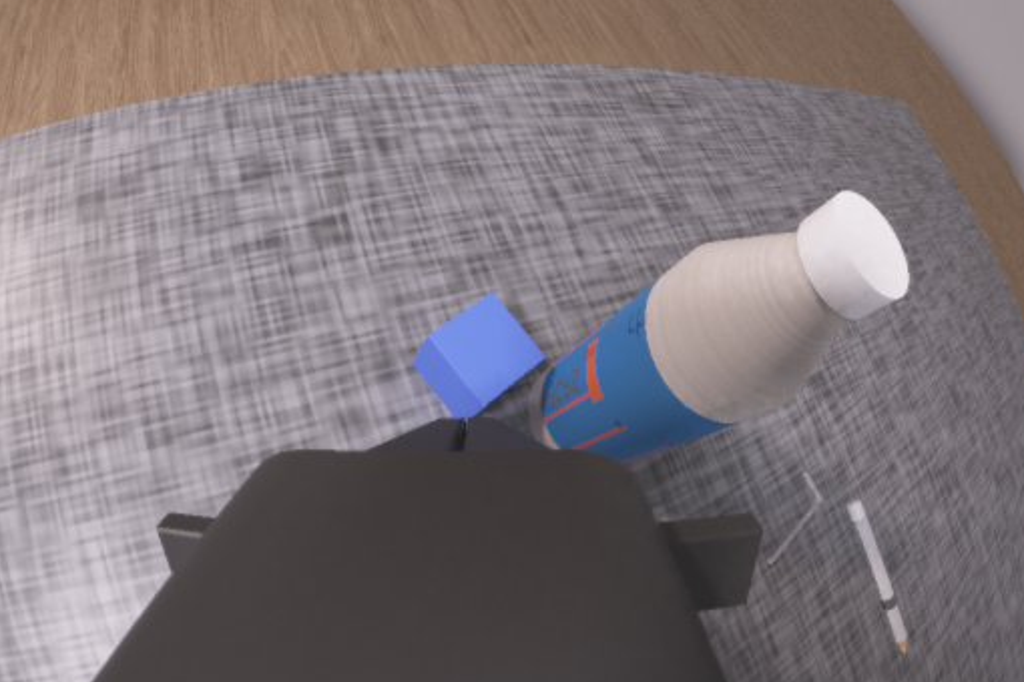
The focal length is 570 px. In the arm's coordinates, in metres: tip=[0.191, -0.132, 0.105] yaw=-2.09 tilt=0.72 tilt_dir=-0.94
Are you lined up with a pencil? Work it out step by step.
Pencil: at (878, 572)
Going straight down, the gripper lands at: (403, 483)
Offset right in the image ≈ 0.283 m
Offset up in the image ≈ -0.068 m
Image right, in the arm's axes = (cos(yaw), sin(yaw)) = (cos(-2.09), sin(-2.09)) = (-0.496, -0.868)
Image up, in the arm's axes = (-sin(yaw), cos(yaw)) = (0.868, -0.496)
Move = offset right × image right + offset up × image up = 0.283 × (-0.496, -0.868) + (-0.068) × (0.868, -0.496) = (-0.199, -0.212) m
Target = tip + move = (0.191, -0.132) + (-0.199, -0.212) = (-0.008, -0.344) m
Length of the move = √((-0.199)² + (-0.212)²) = 0.291 m
Lined up (within 0.02 m)? 0.291 ≥ 0.02, so no
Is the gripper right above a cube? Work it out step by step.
Cube: at (476, 358)
Going straight down, the gripper lands at: (403, 483)
Offset right in the image ≈ 0.022 m
Offset up in the image ≈ 0.045 m
Image right, in the arm's axes = (cos(yaw), sin(yaw)) = (cos(-2.09), sin(-2.09)) = (-0.496, -0.868)
Image up, in the arm's axes = (-sin(yaw), cos(yaw)) = (0.868, -0.496)
Move = offset right × image right + offset up × image up = 0.022 × (-0.496, -0.868) + 0.045 × (0.868, -0.496) = (0.028, -0.041) m
Target = tip + move = (0.191, -0.132) + (0.028, -0.041) = (0.219, -0.173) m
Length of the move = √(0.028² + (-0.041)²) = 0.050 m
Lined up (within 0.02 m)? 0.050 ≥ 0.02, so no
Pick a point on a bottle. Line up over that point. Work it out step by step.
Bottle: at (719, 335)
Going straight down, the gripper lands at: (403, 483)
Offset right in the image ≈ 0.063 m
Offset up in the image ≈ 0.023 m
Image right, in the arm's axes = (cos(yaw), sin(yaw)) = (cos(-2.09), sin(-2.09)) = (-0.496, -0.868)
Image up, in the arm's axes = (-sin(yaw), cos(yaw)) = (0.868, -0.496)
Move = offset right × image right + offset up × image up = 0.063 × (-0.496, -0.868) + 0.023 × (0.868, -0.496) = (-0.011, -0.066) m
Target = tip + move = (0.191, -0.132) + (-0.011, -0.066) = (0.180, -0.198) m
Length of the move = √((-0.011)² + (-0.066)²) = 0.067 m
Lined up before the move (within 0.02 m)? 0.067 ≥ 0.02, so no
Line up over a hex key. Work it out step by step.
Hex key: at (802, 520)
Going straight down, the gripper lands at: (403, 483)
Offset right in the image ≈ 0.218 m
Offset up in the image ≈ -0.025 m
Image right, in the arm's axes = (cos(yaw), sin(yaw)) = (cos(-2.09), sin(-2.09)) = (-0.496, -0.868)
Image up, in the arm's axes = (-sin(yaw), cos(yaw)) = (0.868, -0.496)
Move = offset right × image right + offset up × image up = 0.218 × (-0.496, -0.868) + (-0.025) × (0.868, -0.496) = (-0.130, -0.177) m
Target = tip + move = (0.191, -0.132) + (-0.130, -0.177) = (0.061, -0.309) m
Length of the move = √((-0.130)² + (-0.177)²) = 0.220 m
Lined up before the move (within 0.02 m)? 0.220 ≥ 0.02, so no
